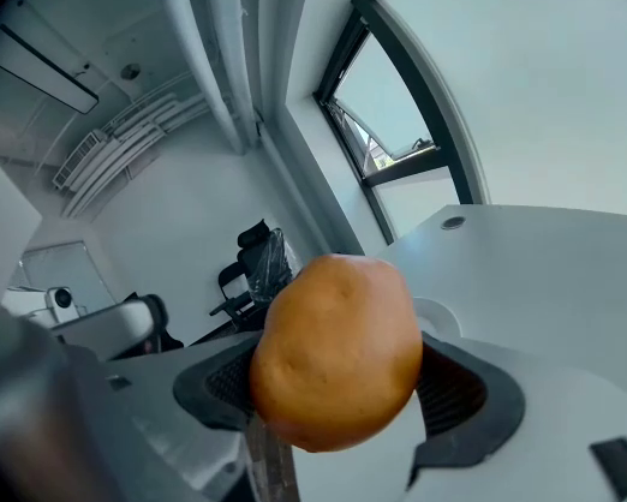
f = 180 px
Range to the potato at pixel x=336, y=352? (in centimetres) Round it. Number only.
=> 6
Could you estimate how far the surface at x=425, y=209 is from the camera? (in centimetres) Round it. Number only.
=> 104
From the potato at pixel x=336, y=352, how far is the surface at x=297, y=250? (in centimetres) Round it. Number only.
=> 247
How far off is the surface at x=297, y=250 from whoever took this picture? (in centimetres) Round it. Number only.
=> 251
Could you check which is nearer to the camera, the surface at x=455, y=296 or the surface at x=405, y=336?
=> surface at x=405, y=336
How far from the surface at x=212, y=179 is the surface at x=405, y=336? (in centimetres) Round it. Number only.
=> 269
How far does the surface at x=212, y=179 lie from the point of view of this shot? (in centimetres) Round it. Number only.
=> 217
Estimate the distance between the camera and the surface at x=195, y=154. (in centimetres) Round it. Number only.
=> 206
